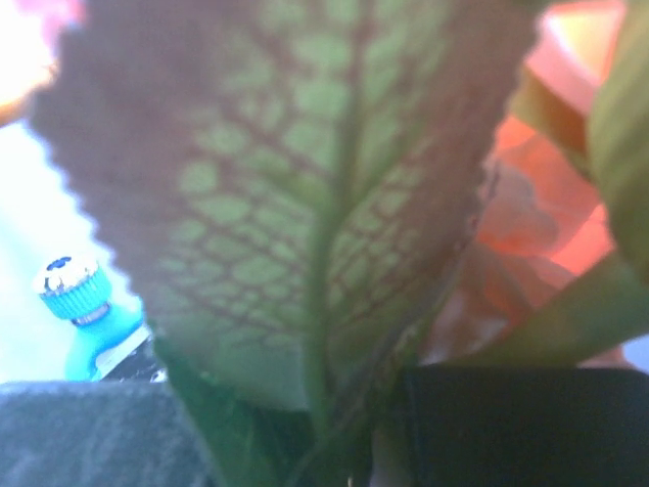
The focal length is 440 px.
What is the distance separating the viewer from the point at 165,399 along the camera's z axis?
0.03 metres

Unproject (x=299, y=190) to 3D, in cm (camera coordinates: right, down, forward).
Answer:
(-0.3, -0.6, 5.1)

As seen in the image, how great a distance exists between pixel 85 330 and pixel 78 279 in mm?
38

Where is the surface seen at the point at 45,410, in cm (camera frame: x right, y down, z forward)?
(-2.0, 1.2, 3.3)

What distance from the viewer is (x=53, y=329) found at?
0.91 meters

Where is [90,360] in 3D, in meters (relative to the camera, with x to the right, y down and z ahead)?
(-0.154, 0.077, 0.295)

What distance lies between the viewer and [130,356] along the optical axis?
0.31m

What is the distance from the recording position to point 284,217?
0.171 feet

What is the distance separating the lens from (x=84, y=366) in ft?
0.96

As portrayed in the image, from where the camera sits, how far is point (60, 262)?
28.0 centimetres

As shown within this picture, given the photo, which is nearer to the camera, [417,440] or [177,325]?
[417,440]

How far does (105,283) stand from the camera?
0.28 meters

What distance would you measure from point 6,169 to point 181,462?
937 millimetres

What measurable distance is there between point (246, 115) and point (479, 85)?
0.091 feet

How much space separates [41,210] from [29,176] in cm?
6.5

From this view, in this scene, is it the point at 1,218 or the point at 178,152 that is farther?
the point at 1,218

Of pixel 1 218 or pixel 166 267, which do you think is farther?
pixel 1 218

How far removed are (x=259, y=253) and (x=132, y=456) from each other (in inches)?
1.08

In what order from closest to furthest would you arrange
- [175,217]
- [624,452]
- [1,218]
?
1. [624,452]
2. [175,217]
3. [1,218]

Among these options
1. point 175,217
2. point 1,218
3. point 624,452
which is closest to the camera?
point 624,452

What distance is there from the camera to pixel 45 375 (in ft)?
3.00

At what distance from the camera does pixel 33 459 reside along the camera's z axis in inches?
1.21
